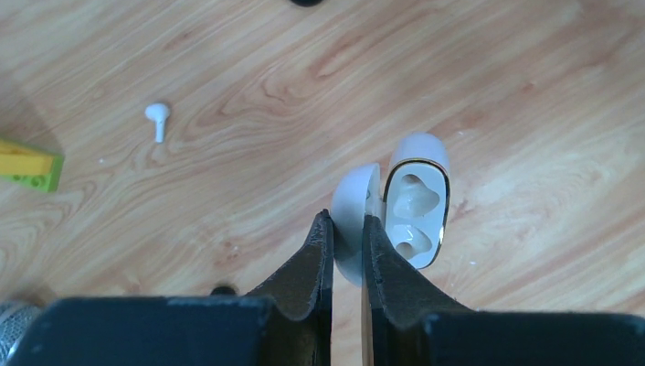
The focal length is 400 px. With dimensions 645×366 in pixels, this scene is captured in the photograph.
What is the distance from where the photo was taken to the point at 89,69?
0.340 m

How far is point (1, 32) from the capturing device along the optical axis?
0.345m

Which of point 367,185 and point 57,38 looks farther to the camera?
point 57,38

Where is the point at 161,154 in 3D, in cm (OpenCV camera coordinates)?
(-13.3, -2.4, 33.9)

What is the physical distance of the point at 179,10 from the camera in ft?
1.072

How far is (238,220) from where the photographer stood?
0.336 metres

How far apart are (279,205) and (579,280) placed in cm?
25.5

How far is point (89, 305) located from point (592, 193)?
0.356 meters

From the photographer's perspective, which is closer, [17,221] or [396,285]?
[396,285]

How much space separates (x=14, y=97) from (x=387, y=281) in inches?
15.35

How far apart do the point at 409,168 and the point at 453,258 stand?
21.3cm

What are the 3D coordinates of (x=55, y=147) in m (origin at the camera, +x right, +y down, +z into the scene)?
(-0.225, -0.030, 0.349)

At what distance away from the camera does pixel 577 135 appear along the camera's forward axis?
0.298 metres

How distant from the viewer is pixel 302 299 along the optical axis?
7.7 centimetres

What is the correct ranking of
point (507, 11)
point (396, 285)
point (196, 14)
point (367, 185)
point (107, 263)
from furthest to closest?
point (107, 263) → point (196, 14) → point (507, 11) → point (367, 185) → point (396, 285)

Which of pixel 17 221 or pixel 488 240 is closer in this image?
pixel 488 240

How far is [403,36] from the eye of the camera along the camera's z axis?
30.8cm

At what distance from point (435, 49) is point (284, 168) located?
0.154m

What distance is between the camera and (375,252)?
0.105 m

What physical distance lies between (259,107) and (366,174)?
0.704 feet

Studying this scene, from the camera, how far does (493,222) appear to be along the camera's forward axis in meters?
0.312

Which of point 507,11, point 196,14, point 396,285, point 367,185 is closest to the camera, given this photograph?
point 396,285

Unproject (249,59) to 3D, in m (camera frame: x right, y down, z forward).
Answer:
(-0.058, -0.099, 0.324)
